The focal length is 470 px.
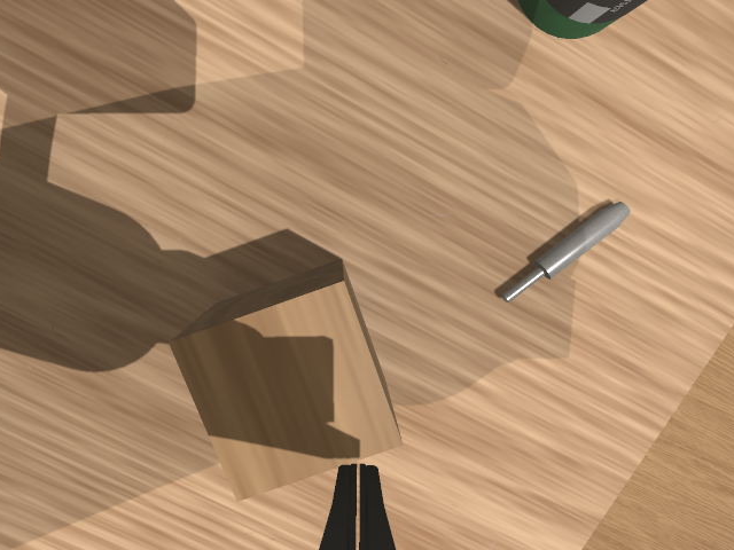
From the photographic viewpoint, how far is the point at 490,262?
0.183 m

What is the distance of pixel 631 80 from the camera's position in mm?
175

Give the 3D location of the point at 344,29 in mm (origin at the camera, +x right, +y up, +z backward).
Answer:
(-8, 88, -166)

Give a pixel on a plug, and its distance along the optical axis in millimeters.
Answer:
(572, 246), 175 millimeters

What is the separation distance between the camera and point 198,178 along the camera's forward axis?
0.171m

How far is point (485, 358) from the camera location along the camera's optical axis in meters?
0.188

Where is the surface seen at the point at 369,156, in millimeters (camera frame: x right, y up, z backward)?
(1, 44, -173)

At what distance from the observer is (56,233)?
0.558ft

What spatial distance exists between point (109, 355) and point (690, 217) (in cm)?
23.2

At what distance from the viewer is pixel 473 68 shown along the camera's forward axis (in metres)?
0.171

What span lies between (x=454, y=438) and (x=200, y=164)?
147 mm

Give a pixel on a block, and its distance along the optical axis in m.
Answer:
(288, 380), 0.131 m

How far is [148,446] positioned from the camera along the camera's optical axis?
185 millimetres

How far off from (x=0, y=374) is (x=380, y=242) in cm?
15.7

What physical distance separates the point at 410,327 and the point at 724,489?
1.427m

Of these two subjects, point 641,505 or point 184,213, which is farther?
point 641,505

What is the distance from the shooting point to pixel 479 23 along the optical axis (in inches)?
6.64
